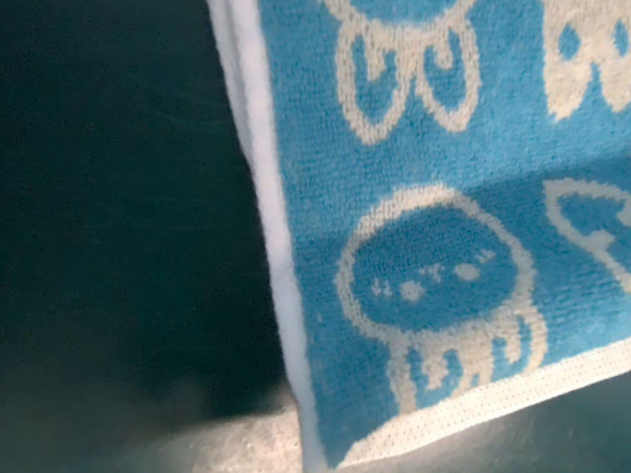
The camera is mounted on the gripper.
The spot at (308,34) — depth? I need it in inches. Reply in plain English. 3.8 inches from the camera.
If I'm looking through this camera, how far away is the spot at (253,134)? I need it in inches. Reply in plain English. Depth: 3.8 inches.
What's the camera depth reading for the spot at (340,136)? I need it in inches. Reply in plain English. Approximately 3.9 inches.
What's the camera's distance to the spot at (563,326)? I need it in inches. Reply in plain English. Close to 3.8 inches.
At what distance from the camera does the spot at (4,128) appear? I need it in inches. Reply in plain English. About 3.8 inches.
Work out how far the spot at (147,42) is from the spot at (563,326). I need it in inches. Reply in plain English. Approximately 4.7 inches.
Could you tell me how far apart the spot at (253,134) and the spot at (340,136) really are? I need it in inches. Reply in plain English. Estimated: 0.8 inches.
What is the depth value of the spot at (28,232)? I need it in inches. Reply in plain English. Depth: 4.0 inches.
